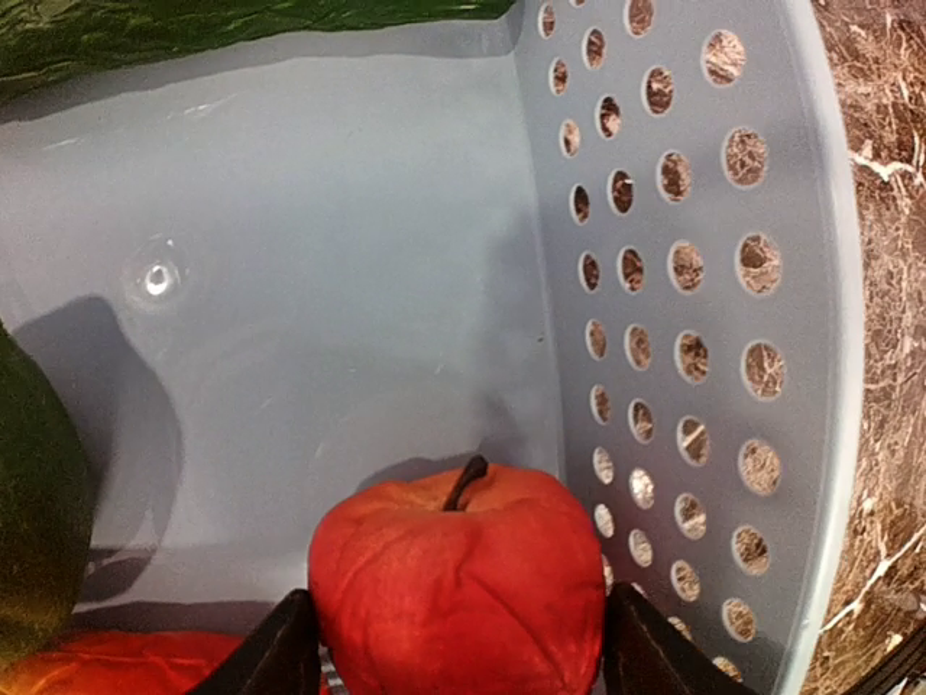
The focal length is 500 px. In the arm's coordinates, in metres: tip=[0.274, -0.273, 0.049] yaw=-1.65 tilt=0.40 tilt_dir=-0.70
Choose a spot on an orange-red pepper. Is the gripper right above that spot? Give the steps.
Orange-red pepper: at (116, 662)
Spot straight below the gripper: (462, 612)
Error right in the image: about -0.081 m
Error up in the image: about -0.014 m
Image right, in the arm's axes = (cos(yaw), sin(yaw)) = (cos(-1.65), sin(-1.65)) = (-0.079, -0.997)
Image up, in the arm's axes = (-sin(yaw), cos(yaw)) = (0.997, -0.079)
Move = error right * image right + error up * image up = -0.081 * (-0.079, -0.997) + (-0.014) * (0.997, -0.079) = (-0.008, 0.082) m
Target = tip + move = (0.274, -0.273) + (-0.008, 0.082) = (0.266, -0.191) m
Distance to move = sqrt((-0.008)^2 + 0.082^2) = 0.082 m
Lined up (within 0.02 m)? 0.082 >= 0.02, so no
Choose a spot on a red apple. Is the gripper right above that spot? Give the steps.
Red apple: at (456, 579)
Spot straight below the gripper: (462, 612)
Error right in the image: about -0.006 m
Error up in the image: about 0.020 m
Image right, in the arm's axes = (cos(yaw), sin(yaw)) = (cos(-1.65), sin(-1.65)) = (-0.079, -0.997)
Image up, in the arm's axes = (-sin(yaw), cos(yaw)) = (0.997, -0.079)
Move = error right * image right + error up * image up = -0.006 * (-0.079, -0.997) + 0.020 * (0.997, -0.079) = (0.020, 0.004) m
Target = tip + move = (0.274, -0.273) + (0.020, 0.004) = (0.294, -0.269) m
Distance to move = sqrt(0.020^2 + 0.004^2) = 0.02040 m
Lined up (within 0.02 m)? 0.02040 >= 0.02, so no
